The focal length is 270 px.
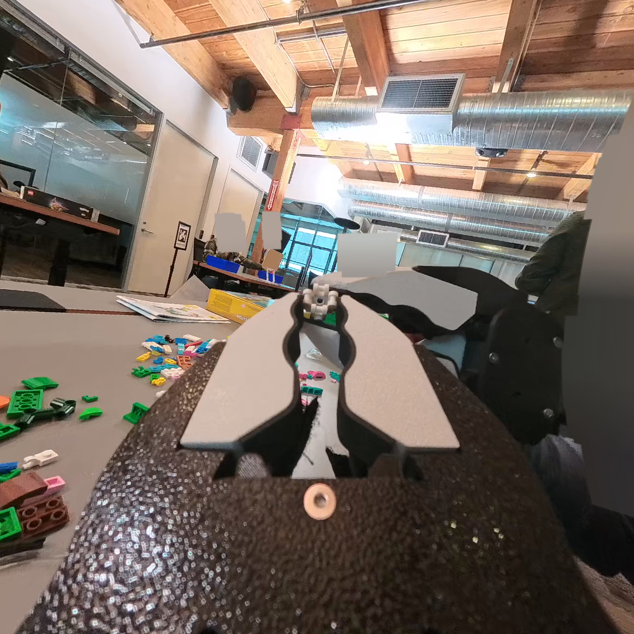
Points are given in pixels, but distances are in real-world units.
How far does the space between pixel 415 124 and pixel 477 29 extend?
35.35 inches

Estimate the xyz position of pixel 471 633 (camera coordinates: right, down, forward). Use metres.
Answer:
(0.021, 0.043, 0.036)

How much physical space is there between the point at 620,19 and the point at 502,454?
12.258ft

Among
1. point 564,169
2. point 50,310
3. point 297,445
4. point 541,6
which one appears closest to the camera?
point 297,445

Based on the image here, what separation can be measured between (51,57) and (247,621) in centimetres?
442.3

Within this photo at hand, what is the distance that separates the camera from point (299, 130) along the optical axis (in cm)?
376.6

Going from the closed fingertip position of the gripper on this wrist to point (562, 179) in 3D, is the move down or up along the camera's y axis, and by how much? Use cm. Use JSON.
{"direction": "up", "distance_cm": 199.3}

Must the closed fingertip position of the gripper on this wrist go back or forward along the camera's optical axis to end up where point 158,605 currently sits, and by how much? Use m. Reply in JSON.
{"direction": "back", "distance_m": 0.106}

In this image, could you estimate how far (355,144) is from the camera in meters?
4.638

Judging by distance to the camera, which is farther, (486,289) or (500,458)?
(486,289)

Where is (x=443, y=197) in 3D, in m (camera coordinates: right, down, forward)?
(2.120, -2.004, 4.453)

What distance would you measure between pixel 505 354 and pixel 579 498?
0.174 meters

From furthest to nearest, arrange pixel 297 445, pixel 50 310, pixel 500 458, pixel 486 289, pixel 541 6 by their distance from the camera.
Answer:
1. pixel 541 6
2. pixel 50 310
3. pixel 297 445
4. pixel 486 289
5. pixel 500 458

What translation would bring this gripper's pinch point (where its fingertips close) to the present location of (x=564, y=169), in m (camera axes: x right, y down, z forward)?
(3.403, -2.017, 3.519)

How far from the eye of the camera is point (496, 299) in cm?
15.1

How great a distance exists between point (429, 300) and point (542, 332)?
0.220 feet

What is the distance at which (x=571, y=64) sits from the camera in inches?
94.53

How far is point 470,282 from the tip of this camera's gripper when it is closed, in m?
0.087

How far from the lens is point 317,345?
139mm

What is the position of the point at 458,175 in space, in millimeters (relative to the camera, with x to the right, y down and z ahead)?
(2456, -2451, 4617)

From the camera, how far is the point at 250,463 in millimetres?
59

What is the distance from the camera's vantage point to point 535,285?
957 millimetres

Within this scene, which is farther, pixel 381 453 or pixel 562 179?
pixel 562 179

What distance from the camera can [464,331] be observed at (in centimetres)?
15.7

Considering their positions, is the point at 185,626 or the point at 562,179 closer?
the point at 185,626

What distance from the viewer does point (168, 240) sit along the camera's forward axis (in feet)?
13.469

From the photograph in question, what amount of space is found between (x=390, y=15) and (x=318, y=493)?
3.757 m
